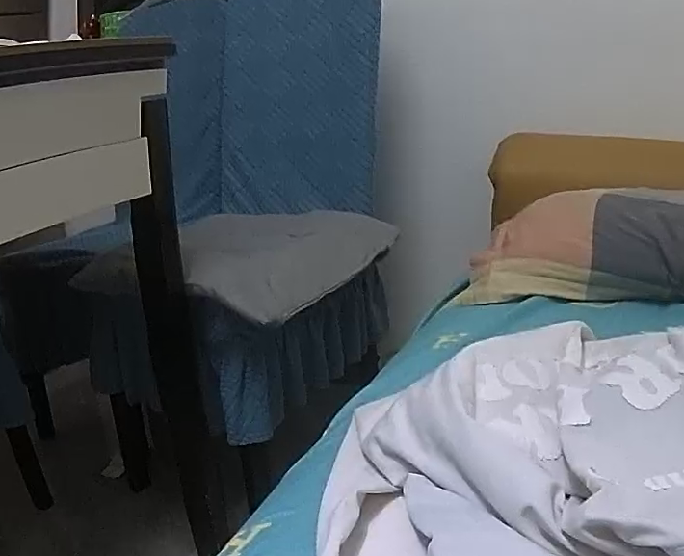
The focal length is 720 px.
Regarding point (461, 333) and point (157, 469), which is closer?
point (461, 333)

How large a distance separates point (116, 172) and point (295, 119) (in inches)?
21.75

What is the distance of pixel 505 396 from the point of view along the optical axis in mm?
504

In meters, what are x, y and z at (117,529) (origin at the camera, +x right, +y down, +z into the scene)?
(-0.408, 0.414, 1.157)

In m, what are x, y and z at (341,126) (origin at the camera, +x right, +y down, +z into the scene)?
(-0.008, -0.268, 1.260)

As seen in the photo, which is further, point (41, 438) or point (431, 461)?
point (41, 438)

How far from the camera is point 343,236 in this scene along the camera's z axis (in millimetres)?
1165

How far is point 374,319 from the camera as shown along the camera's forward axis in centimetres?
130.5

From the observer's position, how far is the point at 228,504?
3.731 feet

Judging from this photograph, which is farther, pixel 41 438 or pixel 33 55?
pixel 41 438

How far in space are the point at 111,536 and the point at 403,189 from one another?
86.8 centimetres

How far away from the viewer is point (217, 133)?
144.2 cm

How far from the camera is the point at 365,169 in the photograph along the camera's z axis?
1.246 m

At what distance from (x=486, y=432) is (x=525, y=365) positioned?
84mm

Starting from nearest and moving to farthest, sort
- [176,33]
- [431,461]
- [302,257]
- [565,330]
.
[431,461]
[565,330]
[302,257]
[176,33]

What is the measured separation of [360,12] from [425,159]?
34.6 centimetres

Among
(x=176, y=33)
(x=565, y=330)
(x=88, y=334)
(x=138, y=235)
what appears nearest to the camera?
(x=565, y=330)

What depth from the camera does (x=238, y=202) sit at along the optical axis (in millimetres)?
1415

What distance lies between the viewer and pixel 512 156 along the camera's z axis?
3.970 feet

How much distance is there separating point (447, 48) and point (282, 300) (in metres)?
0.662

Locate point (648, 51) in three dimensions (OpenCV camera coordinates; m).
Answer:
(0.530, -0.432, 1.179)

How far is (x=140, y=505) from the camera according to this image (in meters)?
1.219

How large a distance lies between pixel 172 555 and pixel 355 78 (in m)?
0.853
